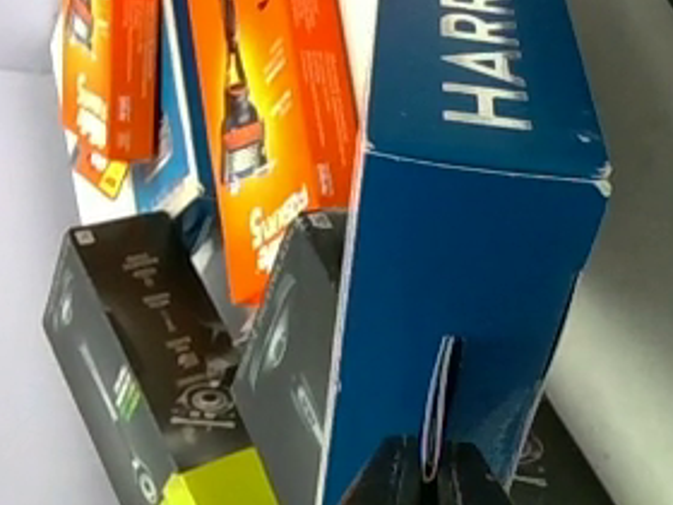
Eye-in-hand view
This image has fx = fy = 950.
Input: Of the surface at (664, 133) and the surface at (453, 349), which sits deeper in the scene?
(A) the surface at (664, 133)
(B) the surface at (453, 349)
Output: (A) the surface at (664, 133)
Input: At what distance from the camera does the surface at (78, 157) appear?
(A) 5457 millimeters
(B) 590 millimeters
(C) 2599 millimeters
(D) 1238 millimeters
Output: (B) 590 millimeters
Input: How far is the surface at (450, 446) from where the picture was taken?
(A) 139 millimeters
(B) 72 millimeters
Output: (A) 139 millimeters
Input: depth of the surface at (301, 27)
(A) 191 millimeters
(B) 398 millimeters
Output: (B) 398 millimeters
Input: Estimate how far from the lens the surface at (248, 8) is.
(A) 1852 millimeters
(B) 896 millimeters
(C) 434 millimeters
Output: (C) 434 millimeters
Input: Work out how far the surface at (443, 126) is from the camera's viewpoint.
(A) 31 millimeters
(B) 63 millimeters
(C) 130 millimeters
(D) 15 millimeters
Output: (C) 130 millimeters
